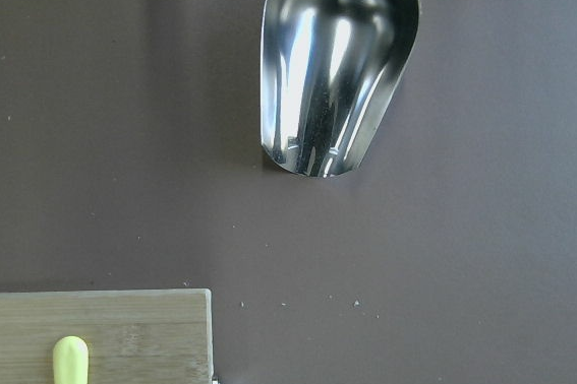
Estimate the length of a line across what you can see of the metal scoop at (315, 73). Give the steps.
True span ≈ 9.3 cm
Edge pixels: (261, 73), (402, 73)
Span in the image = 402 − 261 = 141 px
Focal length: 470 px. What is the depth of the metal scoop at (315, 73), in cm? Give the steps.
Depth = focal length × true span ÷ span in the image = 470 × 9.3 ÷ 141 = 31.0 cm
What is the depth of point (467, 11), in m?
0.333
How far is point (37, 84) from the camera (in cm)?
33.3
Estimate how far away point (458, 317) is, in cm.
33.9
